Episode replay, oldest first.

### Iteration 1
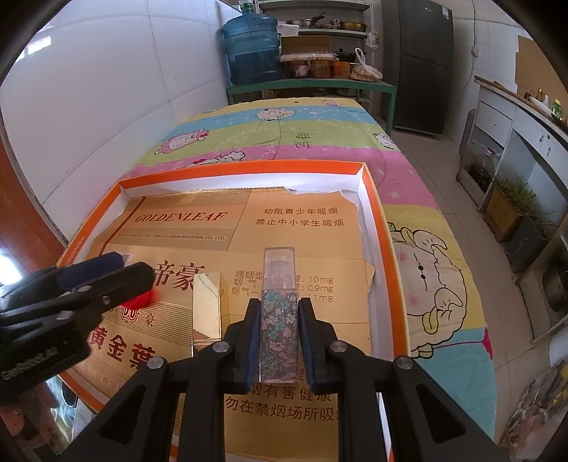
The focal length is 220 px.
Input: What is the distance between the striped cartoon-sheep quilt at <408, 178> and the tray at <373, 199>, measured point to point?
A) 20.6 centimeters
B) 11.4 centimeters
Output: B
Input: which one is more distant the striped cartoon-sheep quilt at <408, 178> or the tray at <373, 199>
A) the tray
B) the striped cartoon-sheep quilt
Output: B

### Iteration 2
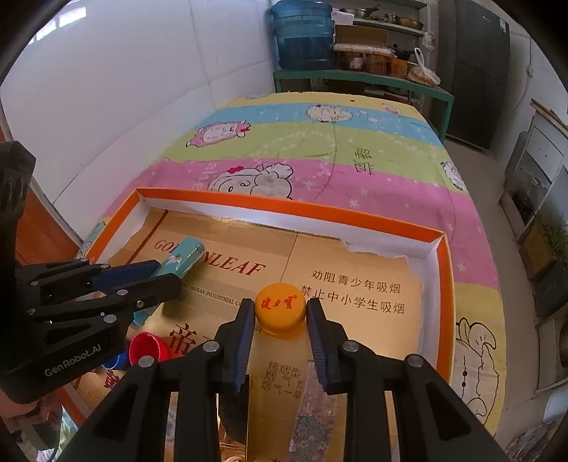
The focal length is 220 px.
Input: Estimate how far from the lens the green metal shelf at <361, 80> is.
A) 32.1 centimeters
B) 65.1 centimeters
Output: B
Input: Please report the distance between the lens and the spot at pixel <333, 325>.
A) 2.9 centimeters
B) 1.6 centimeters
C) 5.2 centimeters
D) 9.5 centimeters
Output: D

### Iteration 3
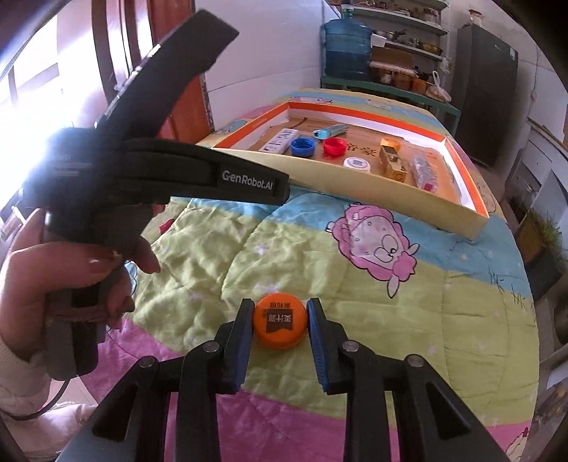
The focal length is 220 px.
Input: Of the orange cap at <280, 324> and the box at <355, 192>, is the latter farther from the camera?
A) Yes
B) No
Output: A
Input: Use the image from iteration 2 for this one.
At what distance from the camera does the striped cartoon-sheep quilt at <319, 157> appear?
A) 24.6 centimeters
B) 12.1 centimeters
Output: A
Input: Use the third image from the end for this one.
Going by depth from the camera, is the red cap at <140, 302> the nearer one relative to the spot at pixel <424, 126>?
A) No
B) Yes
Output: B
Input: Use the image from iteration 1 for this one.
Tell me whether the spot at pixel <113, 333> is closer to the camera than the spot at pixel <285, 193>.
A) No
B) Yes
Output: B
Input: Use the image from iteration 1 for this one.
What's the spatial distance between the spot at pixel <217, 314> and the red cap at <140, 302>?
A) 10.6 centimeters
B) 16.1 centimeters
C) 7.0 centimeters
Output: C
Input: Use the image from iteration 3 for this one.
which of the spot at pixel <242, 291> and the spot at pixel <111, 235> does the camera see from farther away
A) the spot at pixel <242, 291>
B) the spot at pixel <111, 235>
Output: A
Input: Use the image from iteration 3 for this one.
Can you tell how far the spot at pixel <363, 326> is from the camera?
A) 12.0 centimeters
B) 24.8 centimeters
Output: A
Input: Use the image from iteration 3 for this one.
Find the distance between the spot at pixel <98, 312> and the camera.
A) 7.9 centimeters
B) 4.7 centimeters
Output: A
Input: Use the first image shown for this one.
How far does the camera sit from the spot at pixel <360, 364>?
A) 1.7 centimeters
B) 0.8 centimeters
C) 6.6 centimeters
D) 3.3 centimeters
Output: C
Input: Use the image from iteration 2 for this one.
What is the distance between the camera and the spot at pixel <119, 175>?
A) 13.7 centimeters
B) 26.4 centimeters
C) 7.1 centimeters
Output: B
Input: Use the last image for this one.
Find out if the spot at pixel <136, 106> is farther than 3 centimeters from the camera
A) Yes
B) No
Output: A
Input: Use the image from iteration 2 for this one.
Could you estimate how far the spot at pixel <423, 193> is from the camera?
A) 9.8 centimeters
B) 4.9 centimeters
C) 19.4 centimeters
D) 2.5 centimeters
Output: C
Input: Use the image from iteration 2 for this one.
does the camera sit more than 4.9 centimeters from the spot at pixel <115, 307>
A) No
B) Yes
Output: B
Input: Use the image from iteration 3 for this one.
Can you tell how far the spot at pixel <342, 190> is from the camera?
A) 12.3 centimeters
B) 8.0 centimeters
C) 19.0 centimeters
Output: C
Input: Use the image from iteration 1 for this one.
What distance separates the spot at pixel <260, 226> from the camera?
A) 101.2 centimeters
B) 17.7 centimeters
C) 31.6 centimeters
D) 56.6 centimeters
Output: B
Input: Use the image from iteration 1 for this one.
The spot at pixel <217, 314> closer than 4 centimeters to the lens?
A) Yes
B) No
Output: B
